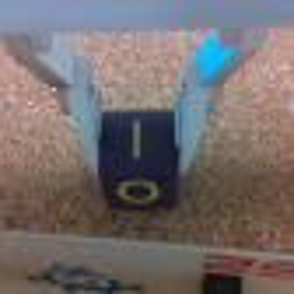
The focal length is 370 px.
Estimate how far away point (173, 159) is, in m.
0.175
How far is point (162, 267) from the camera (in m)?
0.217
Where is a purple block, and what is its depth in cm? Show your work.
Position in the image: (138, 162)
Endpoints: (138, 113), (138, 204)
Size in pixels = 204 − 113 = 91 px
True size ≈ 4.7 cm
Distance from the camera = focal length × true size ÷ size in pixels = 370 × 4.7 ÷ 91 = 19.1 cm
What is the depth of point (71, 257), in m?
0.220
